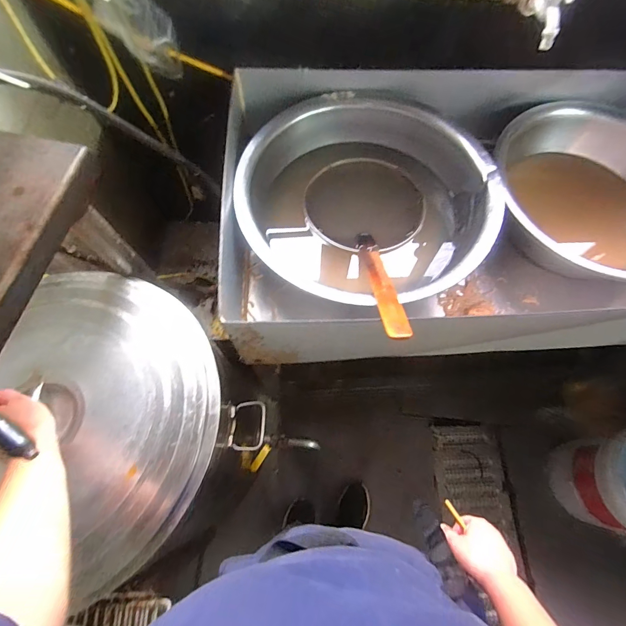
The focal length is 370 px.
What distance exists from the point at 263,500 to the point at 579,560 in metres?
1.257

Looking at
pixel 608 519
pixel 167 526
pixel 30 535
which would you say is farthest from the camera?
pixel 608 519

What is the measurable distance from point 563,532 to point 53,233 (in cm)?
196.9

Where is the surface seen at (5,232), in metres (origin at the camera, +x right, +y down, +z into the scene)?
(-0.342, -0.091, 0.419)

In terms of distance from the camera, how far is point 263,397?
1258 millimetres

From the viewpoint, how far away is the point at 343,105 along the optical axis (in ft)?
2.714

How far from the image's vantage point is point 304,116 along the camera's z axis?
82.3 centimetres

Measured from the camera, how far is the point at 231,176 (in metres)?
0.744

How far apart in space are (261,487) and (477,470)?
2.566 feet

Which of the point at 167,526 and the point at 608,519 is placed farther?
the point at 608,519

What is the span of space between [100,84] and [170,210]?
0.402m

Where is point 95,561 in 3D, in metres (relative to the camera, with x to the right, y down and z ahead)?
(-0.297, 0.340, 0.527)

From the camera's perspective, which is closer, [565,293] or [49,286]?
[49,286]

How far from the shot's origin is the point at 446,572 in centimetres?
46.1

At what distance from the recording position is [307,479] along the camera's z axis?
1.326 meters

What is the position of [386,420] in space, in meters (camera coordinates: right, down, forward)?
(0.292, 0.424, 1.453)

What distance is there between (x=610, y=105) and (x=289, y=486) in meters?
1.476

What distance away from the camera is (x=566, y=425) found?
1.408m

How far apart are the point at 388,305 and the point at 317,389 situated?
3.131 feet

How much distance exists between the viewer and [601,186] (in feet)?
3.006

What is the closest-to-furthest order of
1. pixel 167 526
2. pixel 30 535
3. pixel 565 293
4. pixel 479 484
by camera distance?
pixel 30 535 < pixel 167 526 < pixel 565 293 < pixel 479 484

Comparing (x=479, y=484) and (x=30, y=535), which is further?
(x=479, y=484)

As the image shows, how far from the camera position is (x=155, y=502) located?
0.551m
